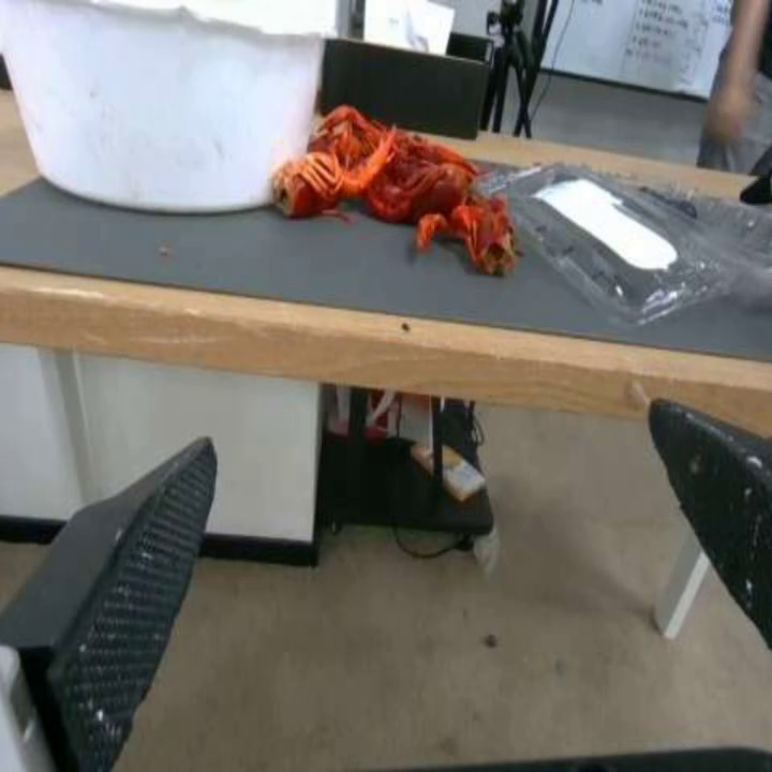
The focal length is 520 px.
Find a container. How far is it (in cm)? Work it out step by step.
Location: (166, 105)
Opposite edges: (18, 105), (314, 105)
Size in the image = 314 - 18 = 296 px
Physical size ≈ 18.7 cm
Depth = focal length * physical size / size in the image = 520 * 18.7 / 296 = 32.9 cm
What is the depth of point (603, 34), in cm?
244.1
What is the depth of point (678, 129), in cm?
267.0
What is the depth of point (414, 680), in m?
1.022
